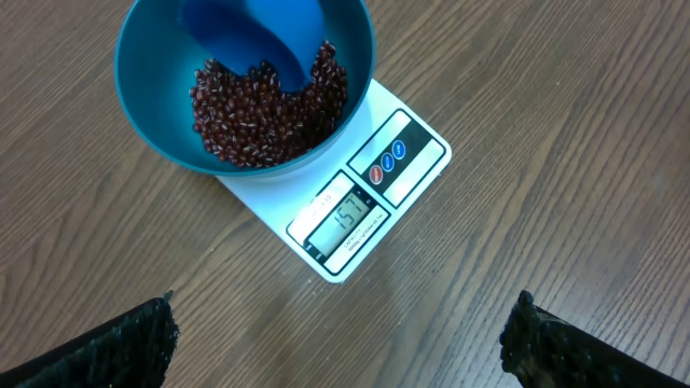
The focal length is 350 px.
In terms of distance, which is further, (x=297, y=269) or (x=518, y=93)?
(x=518, y=93)

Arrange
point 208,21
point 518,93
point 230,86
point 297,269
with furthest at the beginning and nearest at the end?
point 518,93, point 297,269, point 230,86, point 208,21

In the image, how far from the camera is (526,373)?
0.090 meters

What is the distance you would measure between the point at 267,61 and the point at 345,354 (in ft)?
0.752

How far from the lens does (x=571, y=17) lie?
0.334 meters

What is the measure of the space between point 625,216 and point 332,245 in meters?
0.250

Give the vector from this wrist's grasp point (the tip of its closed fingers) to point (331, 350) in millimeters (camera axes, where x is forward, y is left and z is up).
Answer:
(182, 11, -90)

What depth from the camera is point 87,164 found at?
316 mm

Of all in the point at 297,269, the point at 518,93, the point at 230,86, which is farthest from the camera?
the point at 518,93

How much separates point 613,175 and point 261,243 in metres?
0.311

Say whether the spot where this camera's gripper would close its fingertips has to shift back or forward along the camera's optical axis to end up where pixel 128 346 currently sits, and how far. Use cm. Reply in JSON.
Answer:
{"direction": "back", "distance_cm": 1.9}

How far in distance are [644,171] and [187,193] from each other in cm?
40.1

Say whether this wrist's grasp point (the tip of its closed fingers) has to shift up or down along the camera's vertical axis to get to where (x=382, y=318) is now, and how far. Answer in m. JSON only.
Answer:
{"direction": "down", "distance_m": 0.066}

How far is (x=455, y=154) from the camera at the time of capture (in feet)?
1.014

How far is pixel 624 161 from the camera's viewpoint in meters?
0.304

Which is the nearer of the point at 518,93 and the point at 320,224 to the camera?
the point at 320,224

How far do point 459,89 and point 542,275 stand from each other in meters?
0.176

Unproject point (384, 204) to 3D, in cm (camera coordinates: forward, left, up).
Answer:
(28.6, -3.1, -0.7)

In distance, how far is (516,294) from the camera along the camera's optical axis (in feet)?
0.929

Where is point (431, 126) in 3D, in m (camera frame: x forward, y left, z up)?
(0.315, -0.077, 0.062)

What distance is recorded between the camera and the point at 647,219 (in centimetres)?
29.3

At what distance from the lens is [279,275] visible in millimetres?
291

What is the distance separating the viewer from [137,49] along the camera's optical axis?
0.236 meters

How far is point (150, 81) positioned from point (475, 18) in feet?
0.964

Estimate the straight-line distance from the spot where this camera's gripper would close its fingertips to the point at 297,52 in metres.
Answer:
0.171

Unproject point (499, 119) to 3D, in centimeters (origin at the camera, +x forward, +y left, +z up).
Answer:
(31.5, -13.8, 6.9)

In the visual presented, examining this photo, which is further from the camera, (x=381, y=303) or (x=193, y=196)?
(x=193, y=196)
